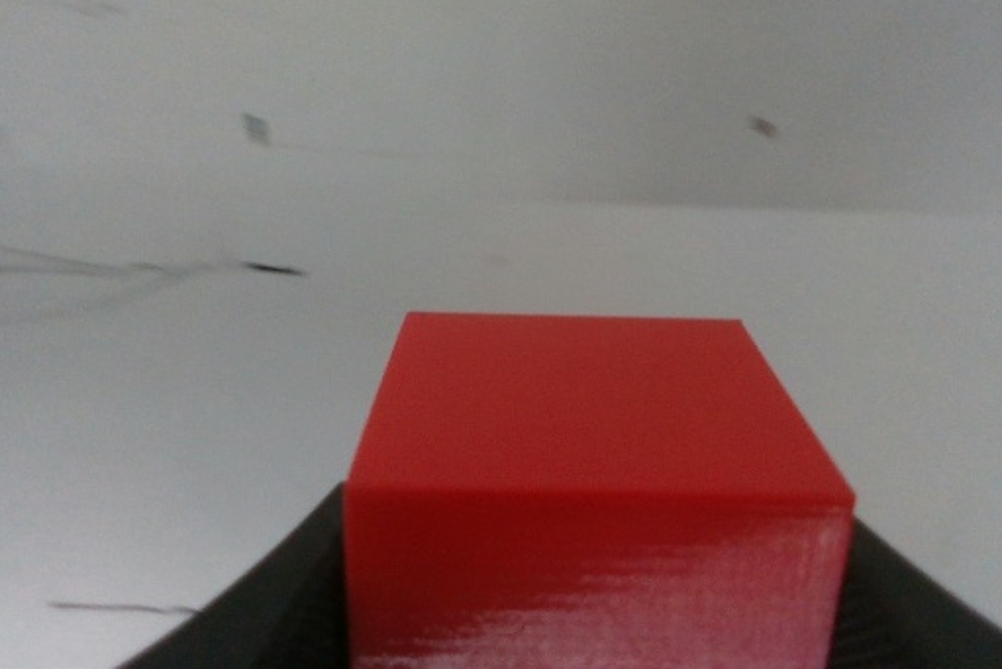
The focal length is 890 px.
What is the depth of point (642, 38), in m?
0.19
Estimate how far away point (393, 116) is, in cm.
19.2
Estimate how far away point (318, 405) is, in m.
0.21
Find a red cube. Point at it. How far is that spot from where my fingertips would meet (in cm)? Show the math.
Where the fingertips would meet: at (574, 551), depth ≈ 11.9 cm
Red cube: at (597, 522), depth ≈ 9.6 cm
Ahead = object depth − fingertip depth = 9.6 − 11.9 = -2.3 cm
Right of the fingertips ≈ 0.1 cm
Down from the fingertips ≈ -0.9 cm
Straight-line distance = √(ahead² + right² + down²) = √((-2.3)² + 0.1² + (-0.9)²) = 2.5 cm
